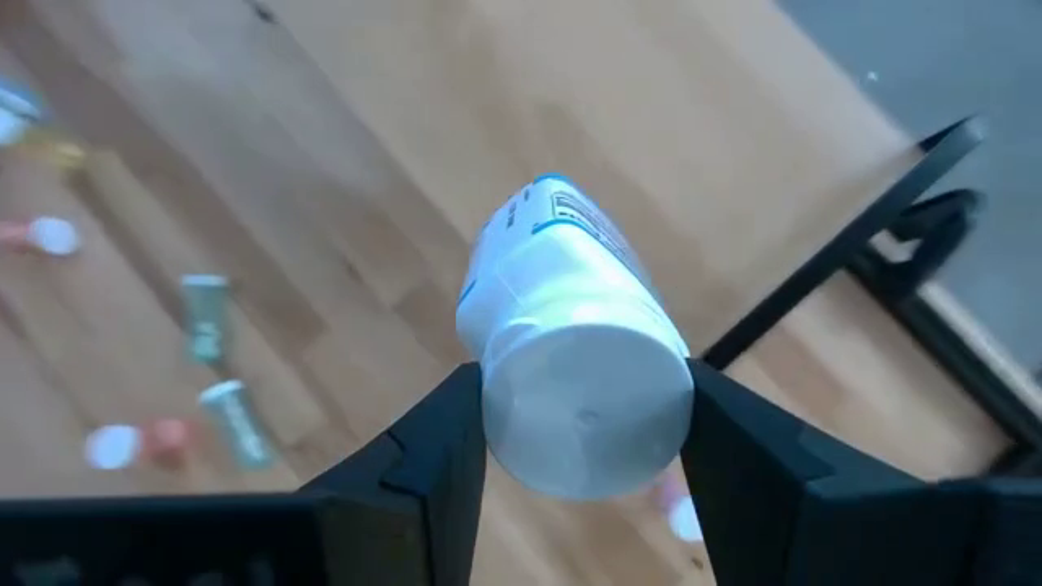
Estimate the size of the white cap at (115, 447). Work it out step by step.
True span ≈ 4.1 cm
Endpoints: (85, 447), (140, 447)
Span in pixels = 140 − 85 = 55 px
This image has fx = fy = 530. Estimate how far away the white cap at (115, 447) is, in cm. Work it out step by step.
Depth = focal length × true span / span in pixels = 530 × 4.1 / 55 = 39.5 cm
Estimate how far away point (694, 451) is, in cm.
9.0
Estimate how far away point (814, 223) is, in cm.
25.0
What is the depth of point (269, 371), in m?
0.395
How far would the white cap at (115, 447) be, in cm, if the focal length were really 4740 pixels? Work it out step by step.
Depth = focal length × true span / span in pixels = 4740 × 4.1 / 55 = 353.3 cm
